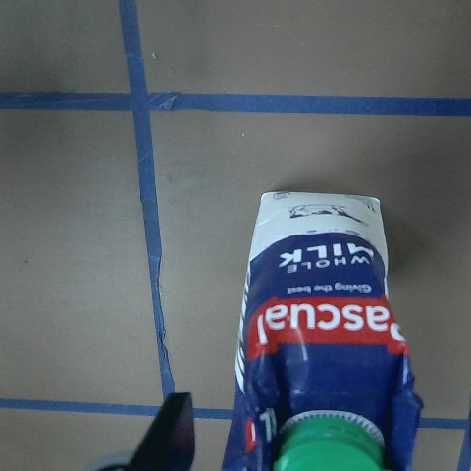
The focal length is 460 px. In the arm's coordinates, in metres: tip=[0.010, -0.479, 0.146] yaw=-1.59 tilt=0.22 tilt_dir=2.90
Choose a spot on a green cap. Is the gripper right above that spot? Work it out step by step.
Green cap: pixel (330, 444)
Where the gripper would land: (324, 249)
Gap right in the image ≈ -0.001 m
Gap up in the image ≈ 0.016 m (measured parallel to the ground, though from here the point appears below the landing spot)
Image right, in the arm's axes = (cos(yaw), sin(yaw)) = (cos(-1.59), sin(-1.59)) = (-0.019, -1.000)
Image up, in the arm's axes = (-sin(yaw), cos(yaw)) = (1.000, -0.019)
Move = gap right × image right + gap up × image up = -0.001 × (-0.019, -1.000) + 0.016 × (1.000, -0.019) = (0.016, 0.001) m
New position = tip + move = (0.010, -0.479) + (0.016, 0.001) = (0.026, -0.478) m
Length of the move = √(0.016² + 0.001²) = 0.016 m
Lined up (within 0.02 m)? 0.016 < 0.02, so yes
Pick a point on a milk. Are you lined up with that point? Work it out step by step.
Milk: pixel (318, 294)
Where the gripper would land: (324, 249)
Gap right in the image ≈ -0.004 m
Gap up in the image ≈ 0.044 m (measured parallel to the ground, though from here the point appears below the landing spot)
Image right, in the arm's axes = (cos(yaw), sin(yaw)) = (cos(-1.59), sin(-1.59)) = (-0.019, -1.000)
Image up, in the arm's axes = (-sin(yaw), cos(yaw)) = (1.000, -0.019)
Move = gap right × image right + gap up × image up = -0.004 × (-0.019, -1.000) + 0.044 × (1.000, -0.019) = (0.044, 0.003) m
New position = tip + move = (0.010, -0.479) + (0.044, 0.003) = (0.054, -0.476) m
Length of the move = √(0.044² + 0.003²) = 0.044 m
Lined up (within 0.02 m)? 0.044 ≥ 0.02, so no
